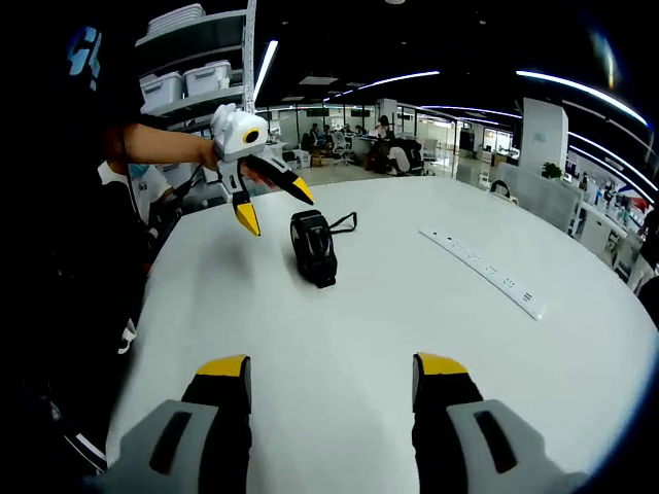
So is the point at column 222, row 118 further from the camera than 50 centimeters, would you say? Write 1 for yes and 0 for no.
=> 0
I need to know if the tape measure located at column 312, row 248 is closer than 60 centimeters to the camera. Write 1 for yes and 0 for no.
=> 1
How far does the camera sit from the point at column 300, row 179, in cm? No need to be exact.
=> 32 centimeters
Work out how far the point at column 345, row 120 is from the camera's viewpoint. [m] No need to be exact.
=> 5.28 meters
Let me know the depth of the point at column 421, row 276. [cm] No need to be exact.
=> 30 centimeters
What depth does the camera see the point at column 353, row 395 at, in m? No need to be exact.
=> 0.16 meters
